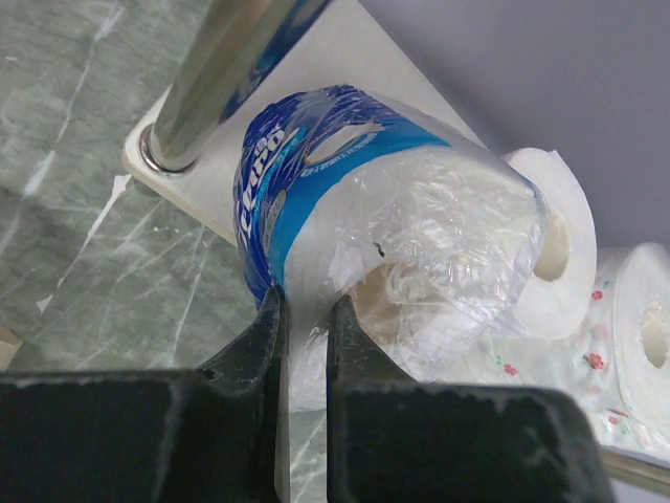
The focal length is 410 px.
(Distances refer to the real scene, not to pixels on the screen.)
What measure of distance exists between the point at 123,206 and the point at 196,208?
2.79 inches

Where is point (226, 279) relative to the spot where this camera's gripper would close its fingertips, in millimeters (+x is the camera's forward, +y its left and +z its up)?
(143, 78, 1)

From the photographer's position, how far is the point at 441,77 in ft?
1.12

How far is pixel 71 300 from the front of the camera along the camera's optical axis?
24.2cm

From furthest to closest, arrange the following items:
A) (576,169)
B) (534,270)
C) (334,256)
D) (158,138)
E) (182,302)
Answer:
1. (576,169)
2. (182,302)
3. (534,270)
4. (158,138)
5. (334,256)

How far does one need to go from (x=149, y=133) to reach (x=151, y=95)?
8.6 cm

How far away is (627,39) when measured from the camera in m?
0.27

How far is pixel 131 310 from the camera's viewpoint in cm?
25.8

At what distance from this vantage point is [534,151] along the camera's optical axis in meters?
0.23

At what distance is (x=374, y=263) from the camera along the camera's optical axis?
0.11 meters

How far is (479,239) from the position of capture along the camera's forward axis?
119 mm

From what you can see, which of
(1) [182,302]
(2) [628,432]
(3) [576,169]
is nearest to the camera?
(1) [182,302]

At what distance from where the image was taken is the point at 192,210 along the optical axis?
0.745 feet

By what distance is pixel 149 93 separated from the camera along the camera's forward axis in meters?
0.28

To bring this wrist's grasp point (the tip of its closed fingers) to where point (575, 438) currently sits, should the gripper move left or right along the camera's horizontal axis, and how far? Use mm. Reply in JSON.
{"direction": "right", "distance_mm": 16}

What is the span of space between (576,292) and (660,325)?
0.08 meters

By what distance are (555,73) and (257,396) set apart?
33.6cm

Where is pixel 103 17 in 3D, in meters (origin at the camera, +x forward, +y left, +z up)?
(0.264, 0.150, 0.154)

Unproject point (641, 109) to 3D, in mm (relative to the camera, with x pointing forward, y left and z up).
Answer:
(306, -232, 109)

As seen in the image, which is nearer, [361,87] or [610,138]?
[361,87]

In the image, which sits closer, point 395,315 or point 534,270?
point 395,315

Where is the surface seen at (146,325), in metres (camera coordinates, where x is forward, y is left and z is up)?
(0.262, 0.121, -0.046)

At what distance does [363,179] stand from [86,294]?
0.21 meters

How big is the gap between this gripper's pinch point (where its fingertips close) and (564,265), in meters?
0.15

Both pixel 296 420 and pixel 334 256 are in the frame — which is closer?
pixel 334 256

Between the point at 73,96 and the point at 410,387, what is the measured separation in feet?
0.97

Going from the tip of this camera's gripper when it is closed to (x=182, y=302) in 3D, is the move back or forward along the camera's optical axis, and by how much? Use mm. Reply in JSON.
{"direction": "forward", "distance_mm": 126}
